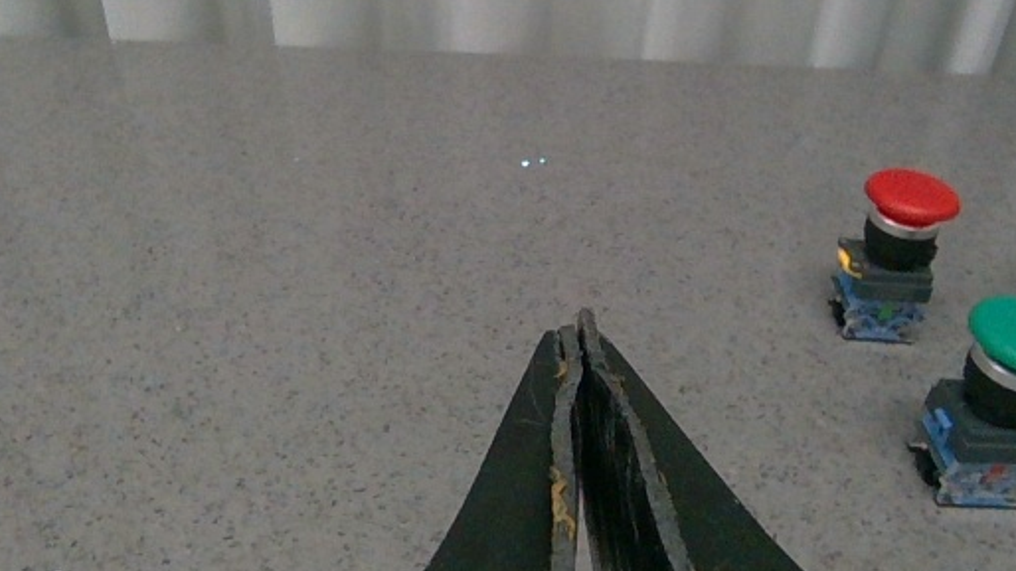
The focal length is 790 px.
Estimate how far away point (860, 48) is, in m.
0.659
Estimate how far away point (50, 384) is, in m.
0.339
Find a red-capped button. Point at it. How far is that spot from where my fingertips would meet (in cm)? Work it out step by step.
Where the fingertips would meet: pixel (556, 346), depth ≈ 10.2 cm
Red-capped button: pixel (908, 196), depth ≈ 33.5 cm
Forward = object depth - fingertip depth = 33.5 - 10.2 = 23.3 cm
Right of the fingertips ≈ 17.1 cm
Down from the fingertips ≈ -1.4 cm
Straight-line distance = sqrt(forward^2 + right^2 + down^2) = sqrt(23.3^2 + 17.1^2 + (-1.4)^2) = 28.9 cm
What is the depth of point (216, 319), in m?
0.377
